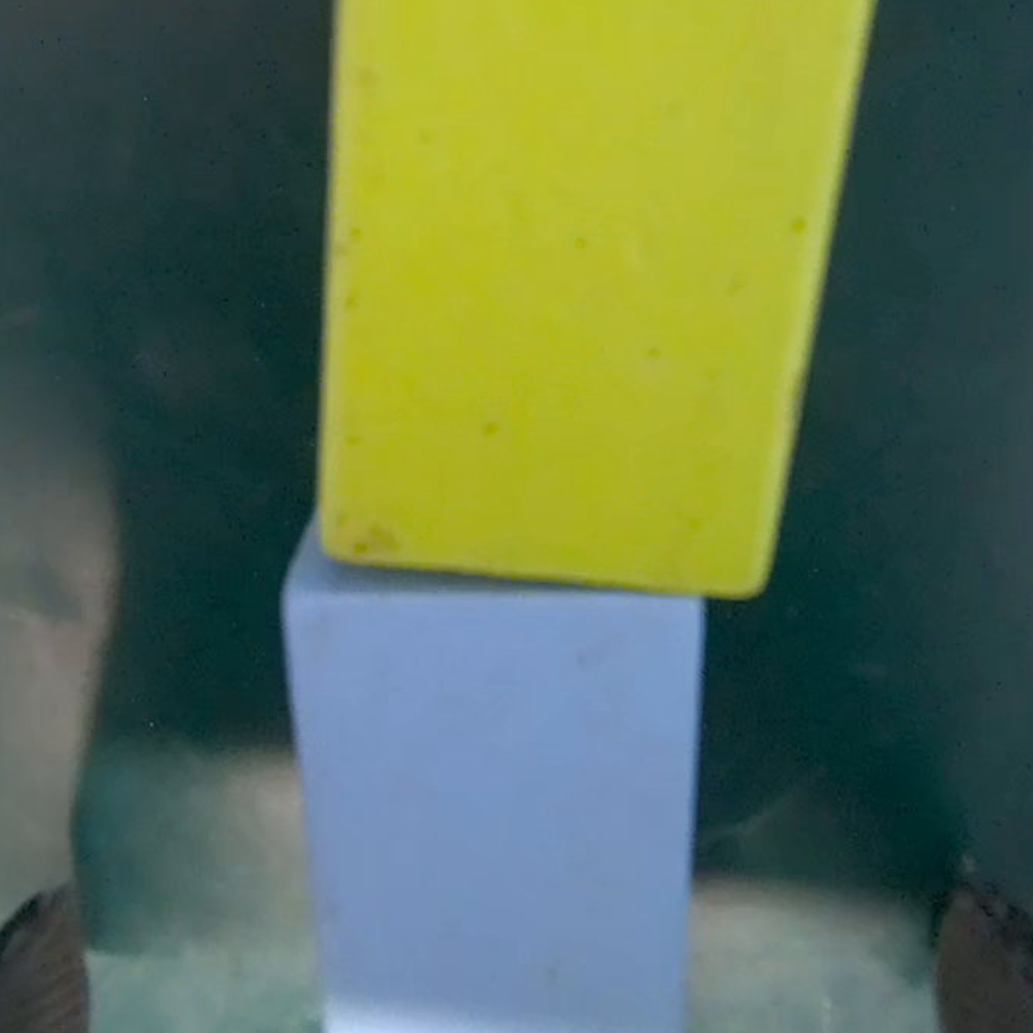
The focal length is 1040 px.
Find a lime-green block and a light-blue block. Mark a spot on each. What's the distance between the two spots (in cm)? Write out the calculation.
Lime-green block: pixel (591, 67), depth ≈ 5.8 cm
Light-blue block: pixel (498, 915), depth ≈ 7.8 cm
Difference in the image plane ≈ 5.4 cm
Depth difference = 7.8 - 5.8 = 2.0 cm
Distance = √(difference in the image plane² + depth difference²) = √(5.4² + 2.0²) = 5.8 cm
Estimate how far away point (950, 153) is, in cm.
7.4
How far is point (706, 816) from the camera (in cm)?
9.2
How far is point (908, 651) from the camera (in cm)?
8.7
